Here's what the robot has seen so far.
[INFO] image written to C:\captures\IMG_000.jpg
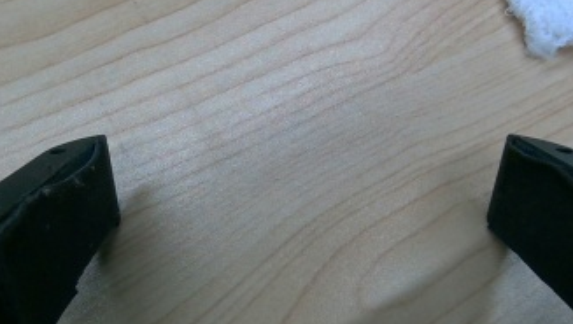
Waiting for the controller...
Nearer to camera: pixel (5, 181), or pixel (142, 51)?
pixel (5, 181)
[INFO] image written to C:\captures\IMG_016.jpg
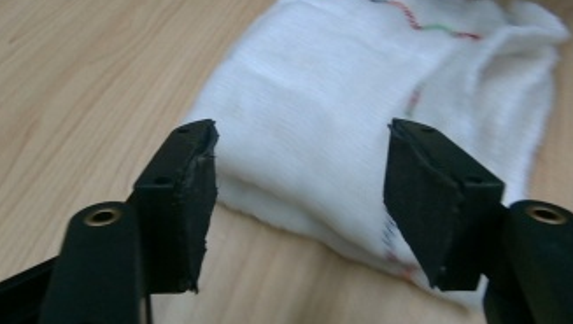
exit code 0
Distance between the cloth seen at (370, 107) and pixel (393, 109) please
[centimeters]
0.9 centimeters
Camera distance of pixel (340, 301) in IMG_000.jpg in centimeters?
8.8 centimeters
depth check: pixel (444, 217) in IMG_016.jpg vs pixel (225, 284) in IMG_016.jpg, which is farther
pixel (225, 284) in IMG_016.jpg
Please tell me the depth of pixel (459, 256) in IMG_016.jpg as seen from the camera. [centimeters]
7.9 centimeters
